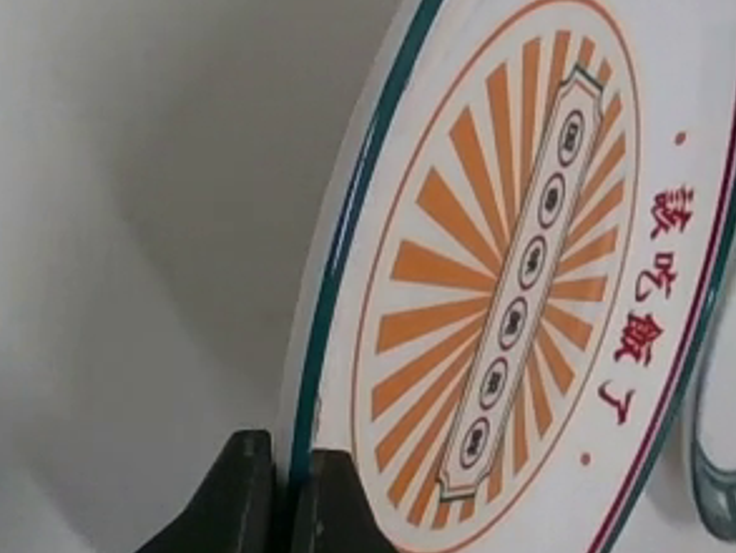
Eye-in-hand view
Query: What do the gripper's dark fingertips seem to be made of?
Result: Black rubber or plastic
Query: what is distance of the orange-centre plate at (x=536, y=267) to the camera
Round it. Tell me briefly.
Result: The camera is 22 cm from the orange-centre plate at (x=536, y=267).
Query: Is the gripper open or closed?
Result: The gripper looks closed on the rim between its two fingers.
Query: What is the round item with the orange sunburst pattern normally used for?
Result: It is a plate, normally used for serving or eating food.
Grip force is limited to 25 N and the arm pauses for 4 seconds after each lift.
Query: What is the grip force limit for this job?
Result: 25 N
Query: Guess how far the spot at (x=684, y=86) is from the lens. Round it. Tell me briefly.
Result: Somewhere near 24 cm.
